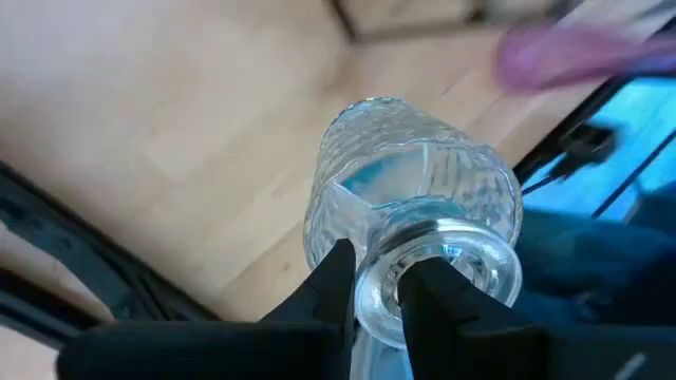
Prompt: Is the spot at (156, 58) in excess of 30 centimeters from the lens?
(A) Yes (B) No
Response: (B) No

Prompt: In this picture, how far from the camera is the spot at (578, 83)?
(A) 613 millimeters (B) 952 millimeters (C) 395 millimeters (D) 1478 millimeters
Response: (C) 395 millimeters

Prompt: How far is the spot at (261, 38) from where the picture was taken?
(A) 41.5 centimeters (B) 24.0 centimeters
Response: (B) 24.0 centimeters

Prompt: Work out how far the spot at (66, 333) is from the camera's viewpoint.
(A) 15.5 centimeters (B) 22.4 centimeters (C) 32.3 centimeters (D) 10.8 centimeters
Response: (B) 22.4 centimeters

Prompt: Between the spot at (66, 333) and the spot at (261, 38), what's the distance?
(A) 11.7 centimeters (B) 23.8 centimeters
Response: (B) 23.8 centimeters

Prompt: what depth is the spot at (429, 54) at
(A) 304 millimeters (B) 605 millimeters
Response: (A) 304 millimeters

